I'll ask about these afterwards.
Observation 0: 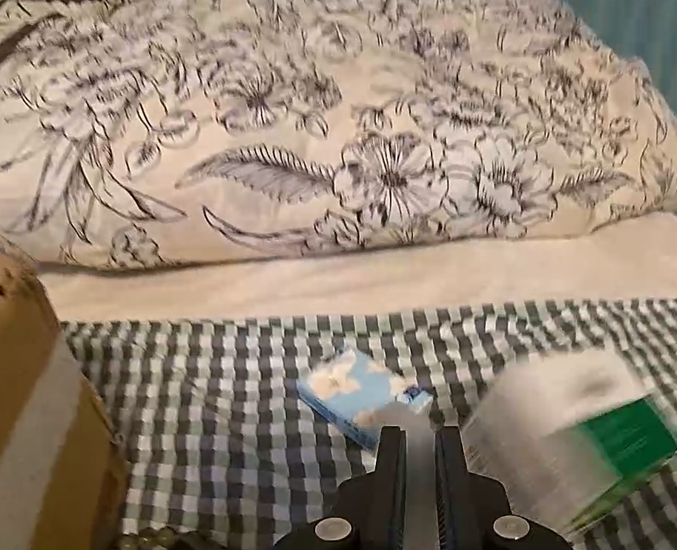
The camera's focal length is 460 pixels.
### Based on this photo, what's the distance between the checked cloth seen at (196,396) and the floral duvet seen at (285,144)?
The distance from the checked cloth seen at (196,396) to the floral duvet seen at (285,144) is 0.221 metres.

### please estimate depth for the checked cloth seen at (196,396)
The camera depth at the checked cloth seen at (196,396) is 0.294 metres.

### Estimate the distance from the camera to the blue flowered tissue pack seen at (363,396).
The distance from the camera to the blue flowered tissue pack seen at (363,396) is 0.279 metres.

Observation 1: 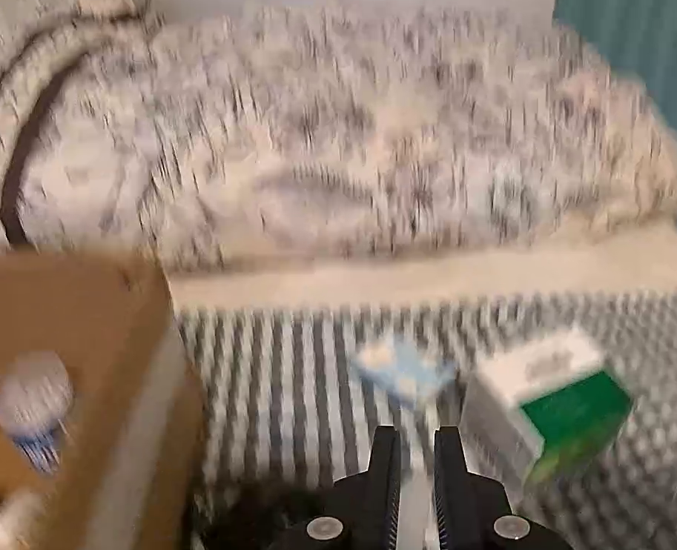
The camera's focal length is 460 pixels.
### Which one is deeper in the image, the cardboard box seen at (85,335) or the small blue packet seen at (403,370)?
From the camera's viewpoint, the farther of the small blue packet seen at (403,370) and the cardboard box seen at (85,335) is the small blue packet.

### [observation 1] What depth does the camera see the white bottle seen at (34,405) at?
The distance between the lens and the white bottle seen at (34,405) is 0.231 metres.

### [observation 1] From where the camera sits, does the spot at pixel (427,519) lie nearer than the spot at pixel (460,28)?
yes

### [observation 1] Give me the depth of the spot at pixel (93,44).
Seen from the camera, the spot at pixel (93,44) lies at a depth of 0.508 metres.

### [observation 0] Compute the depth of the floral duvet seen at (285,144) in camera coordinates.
From where the picture was taken, the floral duvet seen at (285,144) is about 0.388 metres away.

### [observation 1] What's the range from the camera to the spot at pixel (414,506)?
In camera coordinates, the spot at pixel (414,506) has a depth of 0.271 metres.

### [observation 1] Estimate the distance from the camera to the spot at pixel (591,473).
The estimated depth of the spot at pixel (591,473) from the camera is 0.277 metres.

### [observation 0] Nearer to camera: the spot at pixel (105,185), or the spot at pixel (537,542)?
Out of the spot at pixel (105,185) and the spot at pixel (537,542), closest to the camera is the spot at pixel (537,542).

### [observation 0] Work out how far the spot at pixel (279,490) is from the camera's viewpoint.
The spot at pixel (279,490) has a depth from the camera of 0.241 metres.

